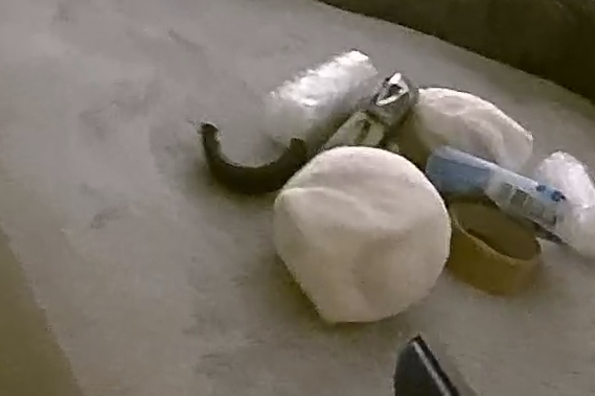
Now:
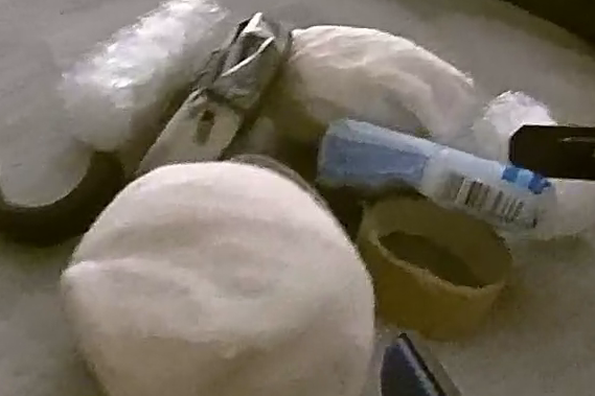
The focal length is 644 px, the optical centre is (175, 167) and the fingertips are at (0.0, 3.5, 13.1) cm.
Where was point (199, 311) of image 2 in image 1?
[361, 216]
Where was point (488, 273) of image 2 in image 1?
[524, 254]
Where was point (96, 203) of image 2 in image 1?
[290, 169]
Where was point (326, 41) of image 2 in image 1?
[438, 97]
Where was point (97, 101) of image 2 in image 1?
[293, 111]
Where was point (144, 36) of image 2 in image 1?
[323, 76]
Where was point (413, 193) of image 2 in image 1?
[483, 198]
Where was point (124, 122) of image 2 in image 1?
[309, 127]
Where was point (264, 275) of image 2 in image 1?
[396, 203]
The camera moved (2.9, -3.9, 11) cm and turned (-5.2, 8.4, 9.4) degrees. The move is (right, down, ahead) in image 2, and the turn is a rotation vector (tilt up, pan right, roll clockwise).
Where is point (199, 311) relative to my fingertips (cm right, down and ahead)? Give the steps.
Same point in image 1: (361, 216)
Lens distortion: small
With the camera's turn undone = (361, 216) rotated by (5.2, -8.4, -9.4) degrees = (263, 135)
Disparity in y = 135 - 311 = -176 px
Pixels from centre = 135 - 167 = -32 px
Depth = (focal length * move down - pixels from centre * move ahead) / disparity = (644 * (-3.9) - (-32) * 11) / (-176) = (-2511.6 - (-352)) / (-176) = -2159.6 / (-176) = 12.3 cm
Right of the camera = (x - centre x) * depth / focal length = (199 - 175) * 12.3 / 644 = 0.5 cm
Down from the camera = (y - centre y) * depth / focal length = (311 - 167) * 12.3 / 644 = 2.8 cm
From the fingertips = (right, down, depth) - fingertips = (0.5, 2.8, 12.3) - (0.0, 3.5, 13.1) = (0.5, -0.7, -0.8) cm
Would the fingertips close on that exact spot? yes
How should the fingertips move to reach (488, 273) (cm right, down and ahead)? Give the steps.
Same point in image 1: (524, 254)
Lens distortion: significant, but it mostly cancels in the depth
With the camera's turn undone = (524, 254) rotated by (5.2, -8.4, -9.4) degrees = (413, 145)
Disparity in y = 145 - 273 = -128 px
Pixels from centre = 145 - 167 = -22 px
Depth = (focal length * move down - pixels from centre * move ahead) / disparity = (644 * (-3.9) - (-22) * 11) / (-128) = (-2511.6 - (-242)) / (-128) = -2269.6 / (-128) = 17.7 cm
Right of the camera: about 9.5 cm
Down from the camera: about 3.2 cm
From the fingertips = (right, down, depth) - fingertips = (9.5, 3.2, 17.7) - (0.0, 3.5, 13.1) = (9.5, -0.3, 4.6) cm
Would the fingertips close on that exact spot? no
